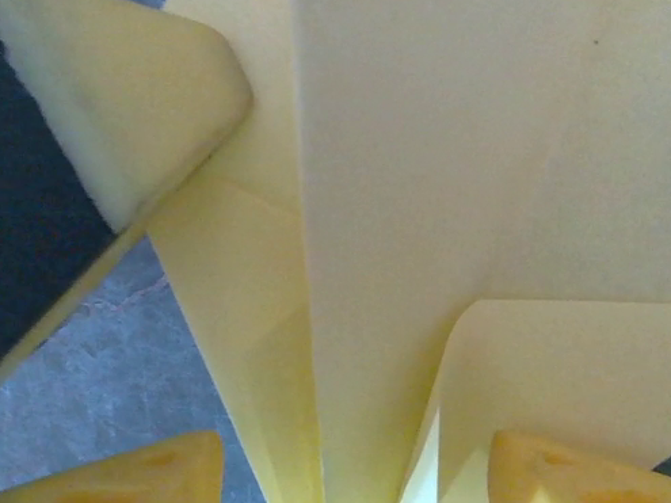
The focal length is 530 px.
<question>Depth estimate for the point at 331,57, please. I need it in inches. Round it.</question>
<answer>4 inches.</answer>
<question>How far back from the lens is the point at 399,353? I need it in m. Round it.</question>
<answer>0.10 metres.</answer>
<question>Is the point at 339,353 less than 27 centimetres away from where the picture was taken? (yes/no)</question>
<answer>Yes.</answer>
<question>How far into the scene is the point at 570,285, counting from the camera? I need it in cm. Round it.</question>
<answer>9 centimetres.</answer>
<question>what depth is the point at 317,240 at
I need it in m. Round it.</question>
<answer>0.11 metres.</answer>
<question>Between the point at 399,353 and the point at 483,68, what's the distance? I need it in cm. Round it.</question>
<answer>6 centimetres.</answer>
